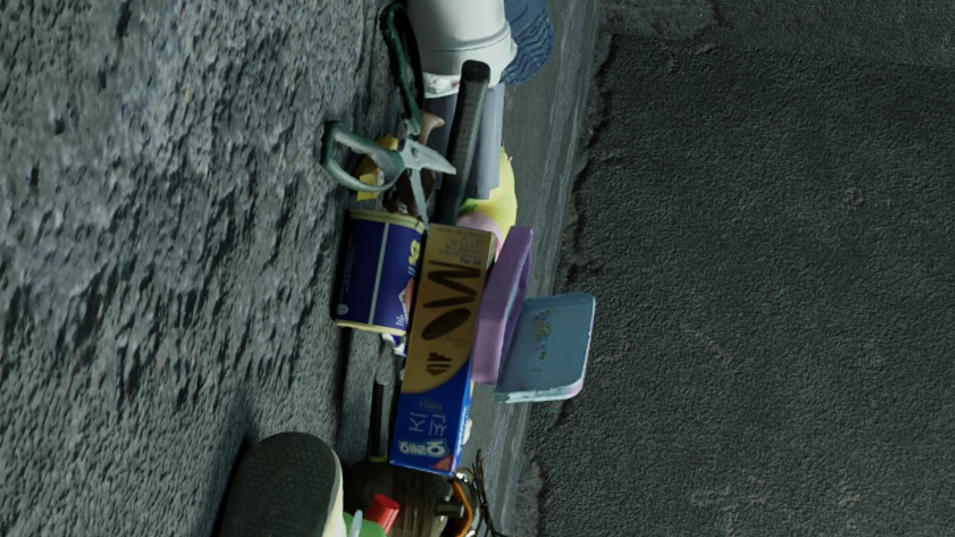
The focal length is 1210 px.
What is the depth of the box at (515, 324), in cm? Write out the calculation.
Edge pixels: (531, 230), (506, 403)
Actual size ~ 14.8 cm
Apparent size = sqrt((531 - 506)**2 + (403 - 230)**2) = 175 px
Distance = focal length * actual size / apparent size = 1210 * 14.8 / 175 = 102.3 cm
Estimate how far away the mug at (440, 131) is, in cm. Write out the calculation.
Edge pixels: (487, 94), (486, 198)
Actual size ~ 10.1 cm
Apparent size = sqrt((487 - 486)**2 + (198 - 94)**2) = 104 px
Distance = focal length * actual size / apparent size = 1210 * 10.1 / 104 = 117.5 cm
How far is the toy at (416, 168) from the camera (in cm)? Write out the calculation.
Edge pixels: (442, 119), (393, 210)
Actual size ~ 9.4 cm
Apparent size = sqrt((442 - 393)**2 + (210 - 119)**2) = 103 px
Distance = focal length * actual size / apparent size = 1210 * 9.4 / 103 = 110.4 cm
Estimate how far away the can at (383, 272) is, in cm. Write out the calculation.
Edge pixels: (389, 212), (369, 332)
Actual size ~ 10.0 cm
Apparent size = sqrt((389 - 369)**2 + (332 - 212)**2) = 122 px
Distance = focal length * actual size / apparent size = 1210 * 10.0 / 122 = 99.2 cm
